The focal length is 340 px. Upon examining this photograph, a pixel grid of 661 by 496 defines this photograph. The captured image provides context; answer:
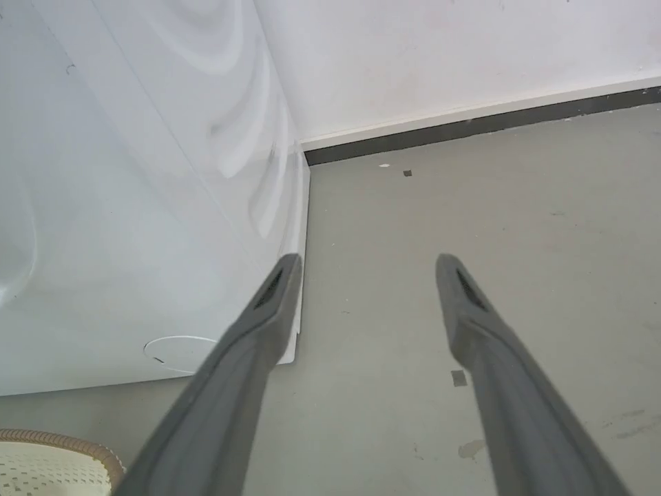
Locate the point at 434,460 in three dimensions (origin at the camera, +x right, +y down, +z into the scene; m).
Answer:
(0.119, 0.246, 0.380)

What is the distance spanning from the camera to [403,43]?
0.63m

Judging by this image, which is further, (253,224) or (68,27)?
(253,224)

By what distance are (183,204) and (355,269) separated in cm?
36.5

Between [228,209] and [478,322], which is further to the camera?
[228,209]

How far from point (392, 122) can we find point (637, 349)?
0.60m

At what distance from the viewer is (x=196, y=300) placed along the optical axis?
355 millimetres

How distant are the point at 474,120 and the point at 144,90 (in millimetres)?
686

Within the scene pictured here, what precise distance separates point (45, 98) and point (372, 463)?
44.7 cm

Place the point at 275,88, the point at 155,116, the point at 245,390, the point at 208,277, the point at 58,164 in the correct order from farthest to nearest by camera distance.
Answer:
the point at 275,88 > the point at 208,277 > the point at 155,116 > the point at 58,164 > the point at 245,390

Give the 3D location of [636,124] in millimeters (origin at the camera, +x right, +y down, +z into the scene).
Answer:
(666, -271, 663)

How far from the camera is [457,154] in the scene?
737 mm

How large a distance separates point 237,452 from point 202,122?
1.065ft

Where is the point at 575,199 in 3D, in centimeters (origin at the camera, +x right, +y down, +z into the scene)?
(44.8, -8.9, 57.7)

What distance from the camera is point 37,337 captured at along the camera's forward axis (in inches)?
16.07

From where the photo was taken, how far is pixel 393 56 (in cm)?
64.8

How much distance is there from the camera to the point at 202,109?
1.096 ft

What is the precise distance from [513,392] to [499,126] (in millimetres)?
824

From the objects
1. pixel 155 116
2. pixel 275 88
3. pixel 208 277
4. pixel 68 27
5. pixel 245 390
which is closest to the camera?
pixel 245 390

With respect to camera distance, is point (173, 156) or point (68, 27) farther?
point (173, 156)

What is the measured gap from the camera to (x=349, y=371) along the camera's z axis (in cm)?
47.9

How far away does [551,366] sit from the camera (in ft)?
1.35

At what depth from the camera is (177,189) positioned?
10.68 inches
